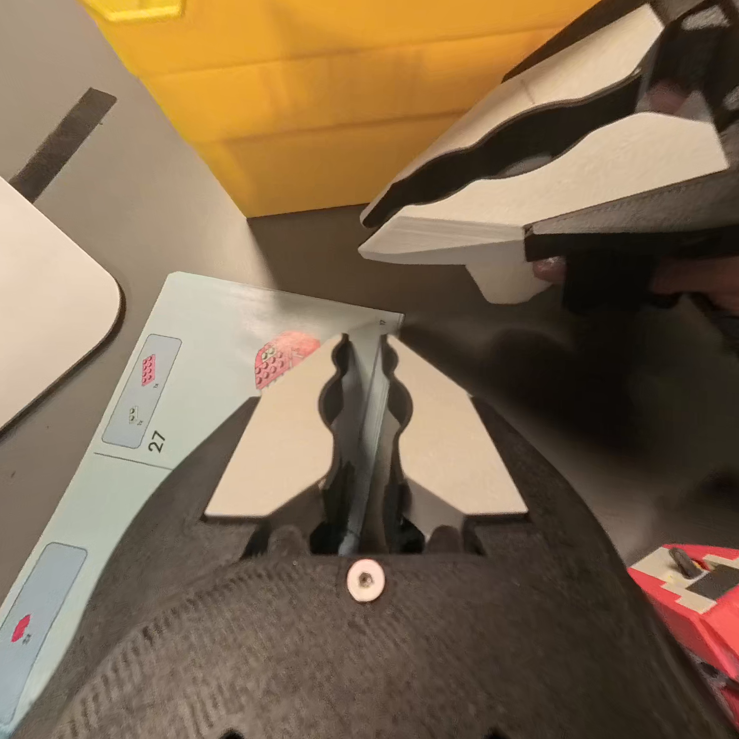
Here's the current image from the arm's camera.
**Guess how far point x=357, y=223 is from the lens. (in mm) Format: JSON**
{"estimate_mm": 178}

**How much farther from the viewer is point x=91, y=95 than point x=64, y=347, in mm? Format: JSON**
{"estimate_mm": 58}

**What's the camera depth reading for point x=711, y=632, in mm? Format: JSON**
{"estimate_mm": 90}

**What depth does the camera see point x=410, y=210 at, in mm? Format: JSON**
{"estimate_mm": 109}

